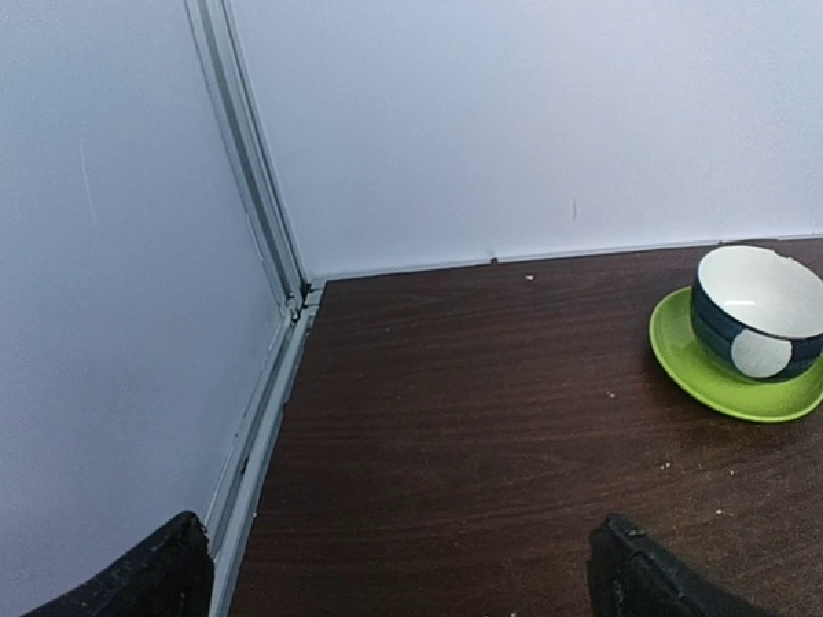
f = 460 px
### Forward gap along the approach axis between gripper tips and the green saucer at (742, 399)? (Unit: m) Leave out the unit.
0.140

### Figure out whether the green saucer at (742, 399) lies left or right of the hand.
right

